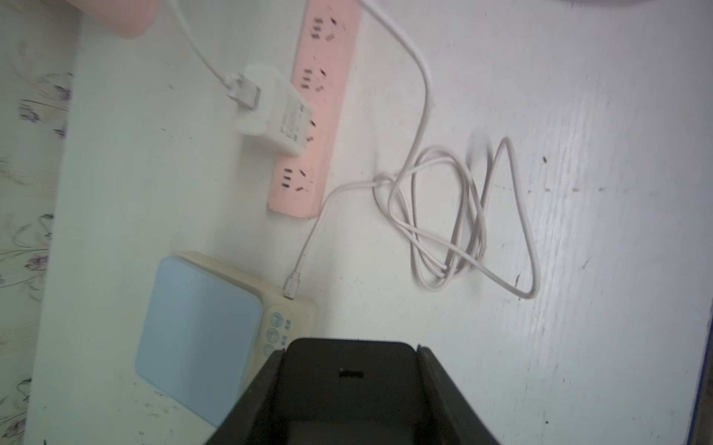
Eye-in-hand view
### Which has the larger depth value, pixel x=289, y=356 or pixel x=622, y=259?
pixel x=622, y=259

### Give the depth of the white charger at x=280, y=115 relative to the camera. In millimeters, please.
179

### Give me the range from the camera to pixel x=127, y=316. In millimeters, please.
315

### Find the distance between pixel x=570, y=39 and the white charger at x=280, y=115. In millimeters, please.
229

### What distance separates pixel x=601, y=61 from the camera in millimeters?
188

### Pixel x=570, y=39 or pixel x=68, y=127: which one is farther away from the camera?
pixel x=68, y=127

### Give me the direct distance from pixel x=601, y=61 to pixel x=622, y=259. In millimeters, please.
139

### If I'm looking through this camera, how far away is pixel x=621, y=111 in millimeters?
184

